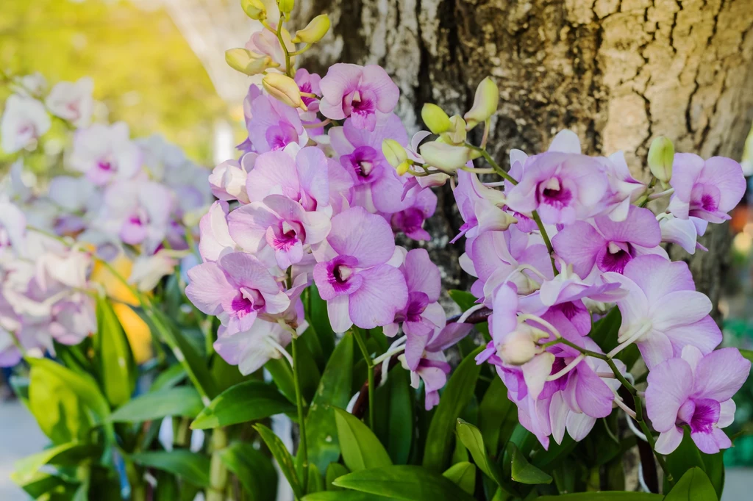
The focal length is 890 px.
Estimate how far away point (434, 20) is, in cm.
71.1
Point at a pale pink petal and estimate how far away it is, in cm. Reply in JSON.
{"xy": [668, 392], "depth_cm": 46.8}
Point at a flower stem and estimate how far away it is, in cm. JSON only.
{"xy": [301, 416], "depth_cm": 60.0}
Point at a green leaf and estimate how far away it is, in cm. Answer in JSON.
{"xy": [326, 402], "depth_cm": 63.0}
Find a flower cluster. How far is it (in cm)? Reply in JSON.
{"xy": [321, 224], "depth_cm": 50.0}
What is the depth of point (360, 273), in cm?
51.5
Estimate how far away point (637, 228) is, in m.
0.480
